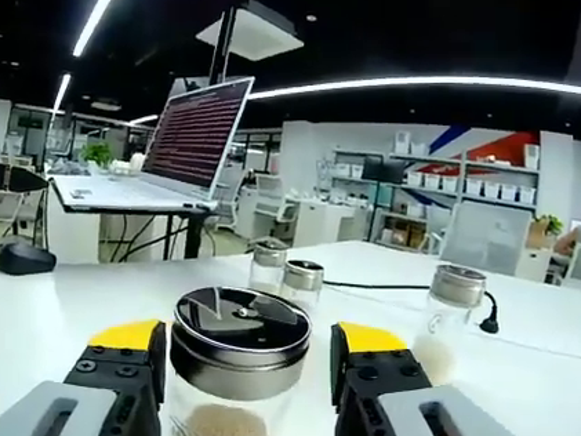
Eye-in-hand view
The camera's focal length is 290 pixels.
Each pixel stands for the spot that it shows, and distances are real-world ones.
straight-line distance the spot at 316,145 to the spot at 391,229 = 2.1m
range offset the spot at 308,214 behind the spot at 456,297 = 3.4m
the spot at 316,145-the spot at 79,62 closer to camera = the spot at 79,62
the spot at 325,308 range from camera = 0.4m
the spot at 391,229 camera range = 5.1m
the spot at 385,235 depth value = 5.1m
